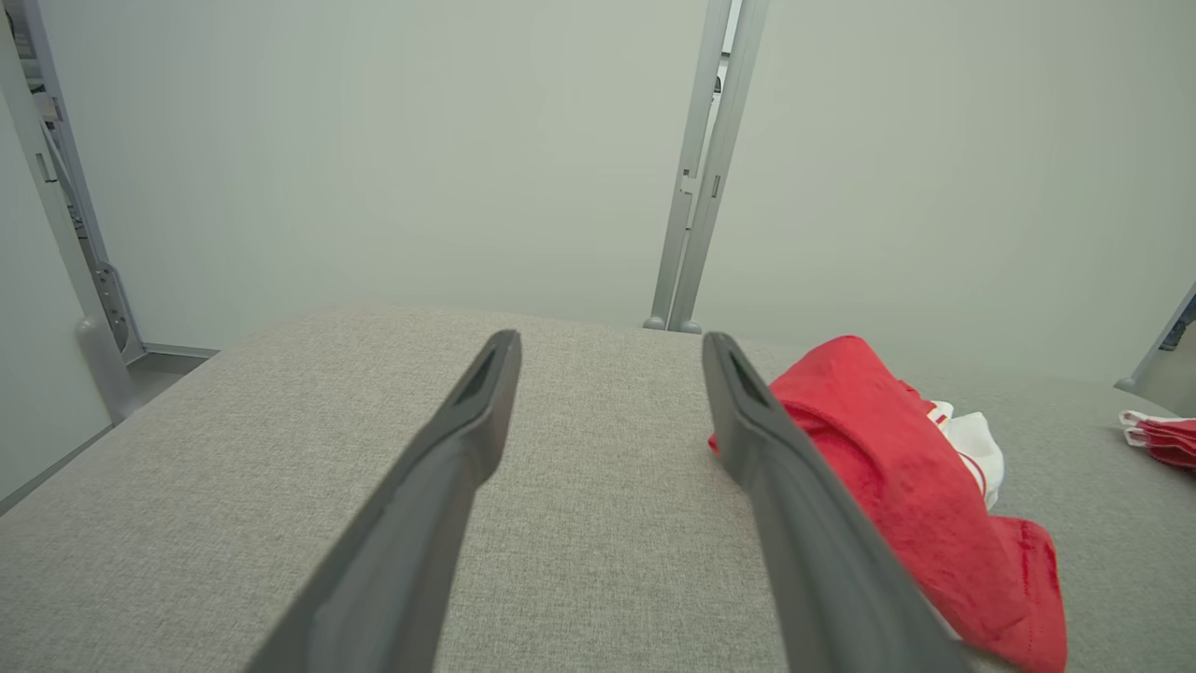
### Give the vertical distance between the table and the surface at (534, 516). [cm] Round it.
0 cm.

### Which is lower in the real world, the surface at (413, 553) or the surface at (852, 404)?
The surface at (852, 404).

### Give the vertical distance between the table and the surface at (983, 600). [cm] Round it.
3 cm.

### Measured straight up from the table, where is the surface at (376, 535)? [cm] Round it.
17 cm.

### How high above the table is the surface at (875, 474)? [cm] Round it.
7 cm.

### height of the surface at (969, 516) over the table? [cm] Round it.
6 cm.

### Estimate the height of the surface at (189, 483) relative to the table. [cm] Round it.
0 cm.

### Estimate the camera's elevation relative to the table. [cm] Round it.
23 cm.

